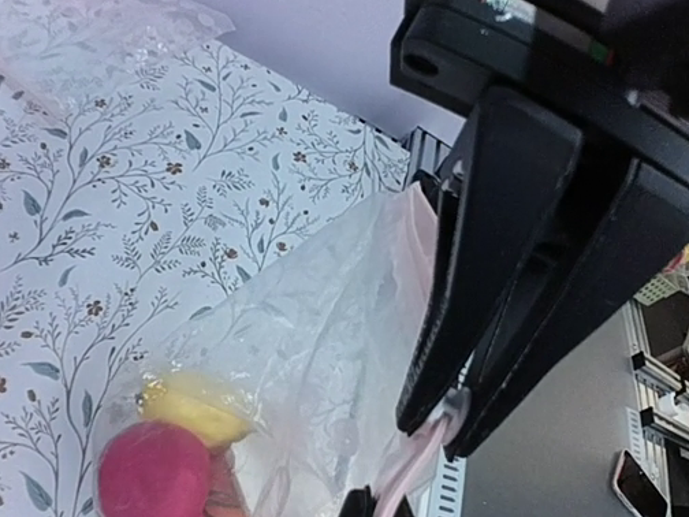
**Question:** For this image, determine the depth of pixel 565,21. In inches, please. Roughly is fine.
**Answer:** 3 in

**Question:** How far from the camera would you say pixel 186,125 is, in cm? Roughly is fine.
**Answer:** 50 cm

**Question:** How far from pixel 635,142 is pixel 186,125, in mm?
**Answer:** 508 mm

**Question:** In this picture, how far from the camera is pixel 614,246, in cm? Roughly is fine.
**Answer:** 8 cm

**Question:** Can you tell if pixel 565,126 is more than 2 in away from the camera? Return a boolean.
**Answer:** true

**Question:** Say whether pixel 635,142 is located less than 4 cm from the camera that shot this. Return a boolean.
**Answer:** false

